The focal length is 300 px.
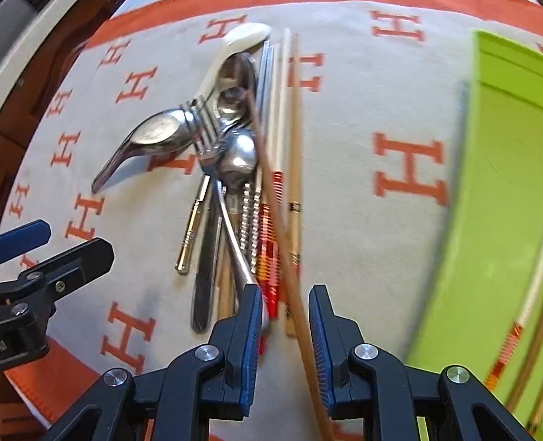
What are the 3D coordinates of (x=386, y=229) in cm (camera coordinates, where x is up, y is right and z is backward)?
(-0.5, 6.7, -16.7)

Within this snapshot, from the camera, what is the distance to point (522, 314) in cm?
12.3

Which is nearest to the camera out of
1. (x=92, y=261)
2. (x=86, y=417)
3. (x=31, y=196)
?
(x=86, y=417)

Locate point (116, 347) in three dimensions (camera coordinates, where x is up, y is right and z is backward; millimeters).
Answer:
(-95, -118, -193)

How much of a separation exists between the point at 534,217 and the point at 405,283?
10.0 cm

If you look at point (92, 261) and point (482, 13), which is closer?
point (92, 261)

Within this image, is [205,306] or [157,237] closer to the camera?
[205,306]

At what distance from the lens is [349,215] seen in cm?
17.6

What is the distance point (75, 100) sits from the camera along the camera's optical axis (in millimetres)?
320

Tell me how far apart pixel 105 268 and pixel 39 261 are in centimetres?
19.5

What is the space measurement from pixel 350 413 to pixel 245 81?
0.215 meters

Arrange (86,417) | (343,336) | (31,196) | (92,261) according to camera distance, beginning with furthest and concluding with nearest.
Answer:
(31,196)
(92,261)
(343,336)
(86,417)

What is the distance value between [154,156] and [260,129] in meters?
0.095

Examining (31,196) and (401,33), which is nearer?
(401,33)

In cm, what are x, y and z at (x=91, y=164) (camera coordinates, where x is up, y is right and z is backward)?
(5.6, -18.1, -26.2)

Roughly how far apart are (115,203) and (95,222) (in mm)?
27

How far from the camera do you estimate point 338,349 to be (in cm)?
8.0

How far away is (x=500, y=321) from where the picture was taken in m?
0.128

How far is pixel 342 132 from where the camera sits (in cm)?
19.4

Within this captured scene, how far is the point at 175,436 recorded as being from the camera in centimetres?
4.8

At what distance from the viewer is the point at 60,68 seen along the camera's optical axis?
0.425 metres

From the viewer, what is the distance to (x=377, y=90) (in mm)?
197

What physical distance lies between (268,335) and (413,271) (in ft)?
0.299
